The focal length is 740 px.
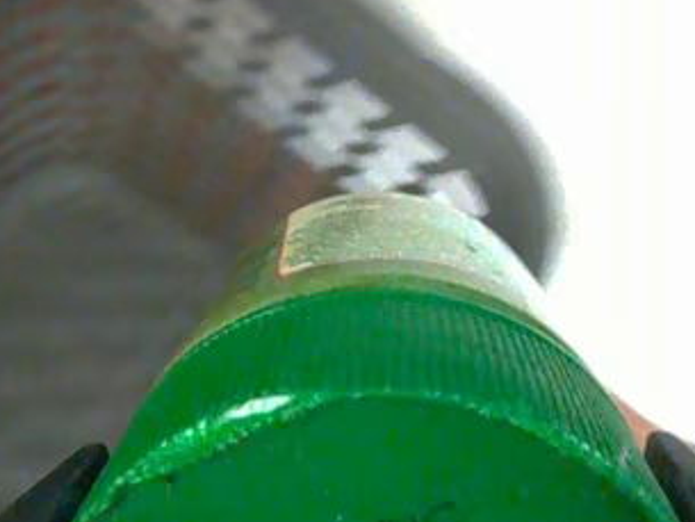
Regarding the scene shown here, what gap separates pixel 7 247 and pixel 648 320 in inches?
18.29

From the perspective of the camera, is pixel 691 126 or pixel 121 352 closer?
pixel 691 126

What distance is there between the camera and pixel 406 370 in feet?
0.226

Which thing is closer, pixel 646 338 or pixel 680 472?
pixel 680 472

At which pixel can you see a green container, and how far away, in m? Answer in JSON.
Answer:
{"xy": [383, 447], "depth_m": 0.066}

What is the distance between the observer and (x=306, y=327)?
0.078 metres

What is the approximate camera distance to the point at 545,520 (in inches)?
2.64

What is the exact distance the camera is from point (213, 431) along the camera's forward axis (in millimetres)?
67

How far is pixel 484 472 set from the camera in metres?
0.066

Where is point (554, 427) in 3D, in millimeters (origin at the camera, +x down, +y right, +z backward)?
(15, 19, -66)

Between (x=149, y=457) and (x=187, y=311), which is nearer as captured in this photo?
(x=149, y=457)

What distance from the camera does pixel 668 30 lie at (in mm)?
387

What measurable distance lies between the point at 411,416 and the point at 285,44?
1.017 feet

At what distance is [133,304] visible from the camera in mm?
502

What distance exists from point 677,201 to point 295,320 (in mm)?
452

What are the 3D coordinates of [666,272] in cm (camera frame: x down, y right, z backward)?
(0.8, 23.0, -52.3)

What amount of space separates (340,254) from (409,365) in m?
0.029

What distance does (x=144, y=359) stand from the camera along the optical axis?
1.610 feet
